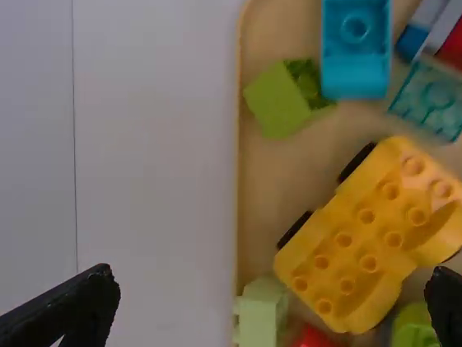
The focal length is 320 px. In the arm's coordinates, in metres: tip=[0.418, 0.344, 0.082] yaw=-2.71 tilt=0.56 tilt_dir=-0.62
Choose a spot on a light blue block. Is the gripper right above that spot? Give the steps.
Light blue block: at (356, 36)
Where the gripper would land: (311, 238)
Offset right in the image ≈ 0.022 m
Offset up in the image ≈ 0.101 m
Image right, in the arm's axes = (cos(yaw), sin(yaw)) = (cos(-2.71), sin(-2.71)) = (-0.908, -0.418)
Image up, in the arm's axes = (-sin(yaw), cos(yaw)) = (0.418, -0.908)
Move = offset right * image right + offset up * image up = 0.022 * (-0.908, -0.418) + 0.101 * (0.418, -0.908) = (0.022, -0.101) m
Target = tip + move = (0.418, 0.344) + (0.022, -0.101) = (0.440, 0.243) m
Length of the move = sqrt(0.022^2 + (-0.101)^2) = 0.103 m
Lined up (within 0.02 m)? 0.103 >= 0.02, so no
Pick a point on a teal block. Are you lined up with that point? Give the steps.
Teal block: at (435, 97)
Where the gripper would land: (311, 238)
Offset right in the image ≈ 0.058 m
Offset up in the image ≈ 0.069 m
Image right, in the arm's axes = (cos(yaw), sin(yaw)) = (cos(-2.71), sin(-2.71)) = (-0.908, -0.418)
Image up, in the arm's axes = (-sin(yaw), cos(yaw)) = (0.418, -0.908)
Move = offset right * image right + offset up * image up = 0.058 * (-0.908, -0.418) + 0.069 * (0.418, -0.908) = (-0.024, -0.087) m
Target = tip + move = (0.418, 0.344) + (-0.024, -0.087) = (0.394, 0.257) m
Length of the move = sqrt((-0.024)^2 + (-0.087)^2) = 0.090 m
Lined up (within 0.02 m)? 0.090 >= 0.02, so no
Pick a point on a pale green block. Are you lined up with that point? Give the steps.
Pale green block: at (259, 321)
Where the gripper would land: (311, 238)
Offset right in the image ≈ -0.028 m
Offset up in the image ≈ -0.046 m
Image right, in the arm's axes = (cos(yaw), sin(yaw)) = (cos(-2.71), sin(-2.71)) = (-0.908, -0.418)
Image up, in the arm's axes = (-sin(yaw), cos(yaw)) = (0.418, -0.908)
Move = offset right * image right + offset up * image up = -0.028 * (-0.908, -0.418) + (-0.046) * (0.418, -0.908) = (0.006, 0.053) m
Target = tip + move = (0.418, 0.344) + (0.006, 0.053) = (0.424, 0.397) m
Length of the move = sqrt(0.006^2 + 0.053^2) = 0.053 m
Lined up (within 0.02 m)? 0.053 >= 0.02, so no
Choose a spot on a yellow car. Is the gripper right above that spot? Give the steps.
Yellow car: at (369, 230)
Where the gripper would land: (311, 238)
Offset right in the image ≈ 0.027 m
Offset up in the image ≈ 0.004 m
Image right, in the arm's axes = (cos(yaw), sin(yaw)) = (cos(-2.71), sin(-2.71)) = (-0.908, -0.418)
Image up, in the arm's axes = (-sin(yaw), cos(yaw)) = (0.418, -0.908)
Move = offset right * image right + offset up * image up = 0.027 * (-0.908, -0.418) + 0.004 * (0.418, -0.908) = (-0.023, -0.015) m
Target = tip + move = (0.418, 0.344) + (-0.023, -0.015) = (0.395, 0.329) m
Length of the move = sqrt((-0.023)^2 + (-0.015)^2) = 0.027 m
Lined up (within 0.02 m)? 0.027 >= 0.02, so no
